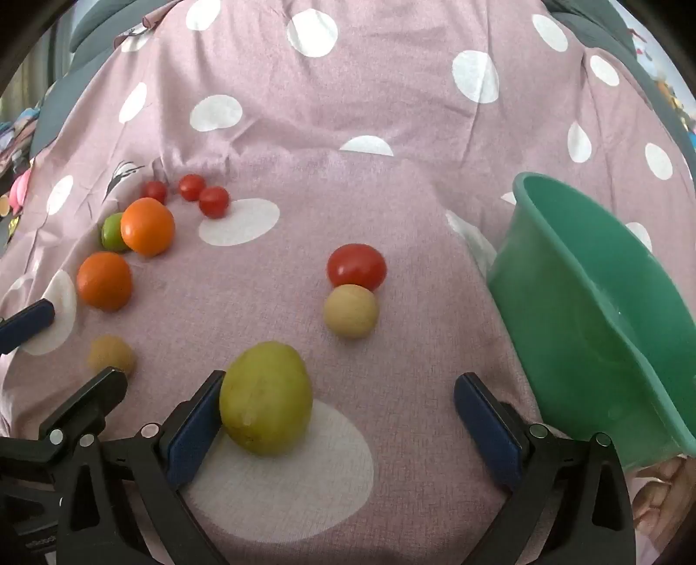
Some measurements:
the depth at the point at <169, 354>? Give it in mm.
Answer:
approximately 116 mm
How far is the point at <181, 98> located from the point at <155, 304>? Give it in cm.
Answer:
approximately 27.8 cm
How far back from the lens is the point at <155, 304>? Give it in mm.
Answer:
approximately 137 mm
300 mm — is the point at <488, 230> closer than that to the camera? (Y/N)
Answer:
Y
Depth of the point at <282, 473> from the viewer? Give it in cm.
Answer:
approximately 7.7 cm
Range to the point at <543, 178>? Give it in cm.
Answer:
approximately 13.3 cm
